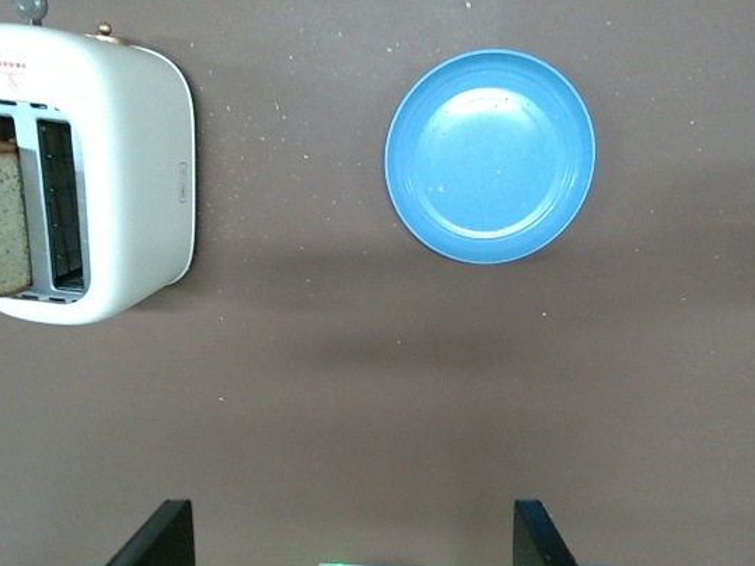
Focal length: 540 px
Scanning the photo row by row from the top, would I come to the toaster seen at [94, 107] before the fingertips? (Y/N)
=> Y
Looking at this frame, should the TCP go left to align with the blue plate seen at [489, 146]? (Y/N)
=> N
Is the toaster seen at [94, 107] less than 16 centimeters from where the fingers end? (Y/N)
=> N
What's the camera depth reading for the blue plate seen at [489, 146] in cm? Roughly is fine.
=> around 53 centimeters
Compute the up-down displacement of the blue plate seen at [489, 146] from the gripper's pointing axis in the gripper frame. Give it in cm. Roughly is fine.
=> up 18 centimeters
